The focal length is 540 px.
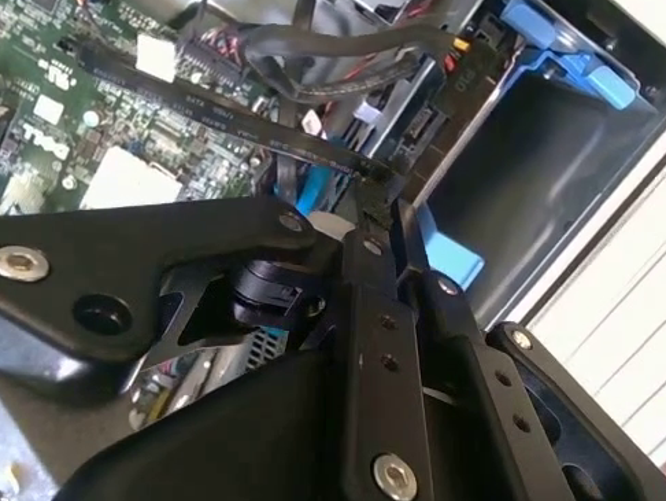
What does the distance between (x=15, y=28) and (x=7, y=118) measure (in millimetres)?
48

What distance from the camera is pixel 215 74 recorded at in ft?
0.95

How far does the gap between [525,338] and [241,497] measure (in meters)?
0.07

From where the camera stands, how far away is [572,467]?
98 mm

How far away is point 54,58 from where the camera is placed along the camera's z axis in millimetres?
292

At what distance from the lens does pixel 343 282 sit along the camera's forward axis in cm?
10.3

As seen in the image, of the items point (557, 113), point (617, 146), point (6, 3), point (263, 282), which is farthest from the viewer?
point (6, 3)

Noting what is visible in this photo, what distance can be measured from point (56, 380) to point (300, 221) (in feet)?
0.19

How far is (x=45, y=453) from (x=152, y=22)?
27.0 centimetres

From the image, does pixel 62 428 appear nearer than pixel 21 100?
Yes

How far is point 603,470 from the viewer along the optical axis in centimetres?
9.1

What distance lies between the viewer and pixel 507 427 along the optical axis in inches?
3.10

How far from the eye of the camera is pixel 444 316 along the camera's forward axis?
0.11 meters

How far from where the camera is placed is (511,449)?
75mm

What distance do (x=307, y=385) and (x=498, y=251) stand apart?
15.2 centimetres

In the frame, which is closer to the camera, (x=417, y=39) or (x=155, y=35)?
(x=417, y=39)

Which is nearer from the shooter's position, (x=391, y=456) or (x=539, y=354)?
(x=391, y=456)

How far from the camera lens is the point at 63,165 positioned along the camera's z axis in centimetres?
31.5

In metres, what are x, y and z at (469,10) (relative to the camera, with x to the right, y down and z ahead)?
(0.041, -0.072, 0.159)

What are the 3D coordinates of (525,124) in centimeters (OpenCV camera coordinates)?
(9.3, -6.1, 25.6)

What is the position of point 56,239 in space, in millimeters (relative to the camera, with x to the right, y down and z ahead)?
(-39, -2, 77)

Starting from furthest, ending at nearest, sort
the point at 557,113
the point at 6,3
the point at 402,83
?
the point at 6,3
the point at 557,113
the point at 402,83

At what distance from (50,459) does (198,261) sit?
36mm
